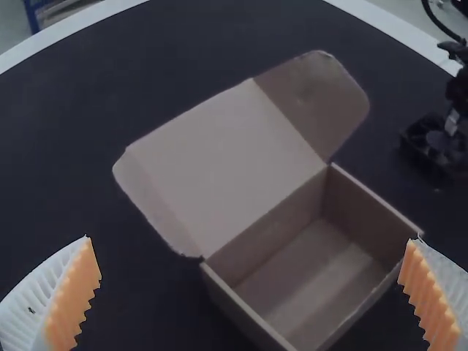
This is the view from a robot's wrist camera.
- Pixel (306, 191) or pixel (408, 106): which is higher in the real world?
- It's pixel (306, 191).
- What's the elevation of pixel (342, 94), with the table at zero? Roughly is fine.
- Its height is 16 cm.
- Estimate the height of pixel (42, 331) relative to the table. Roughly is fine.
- Its height is 31 cm.
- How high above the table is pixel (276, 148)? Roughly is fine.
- Its height is 11 cm.
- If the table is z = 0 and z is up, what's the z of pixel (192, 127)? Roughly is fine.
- Its height is 14 cm.
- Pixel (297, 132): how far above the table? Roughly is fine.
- Its height is 11 cm.
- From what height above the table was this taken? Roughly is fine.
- It's 40 cm up.
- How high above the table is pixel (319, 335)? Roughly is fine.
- It's 0 cm up.
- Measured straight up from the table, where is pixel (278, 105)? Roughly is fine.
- Its height is 13 cm.
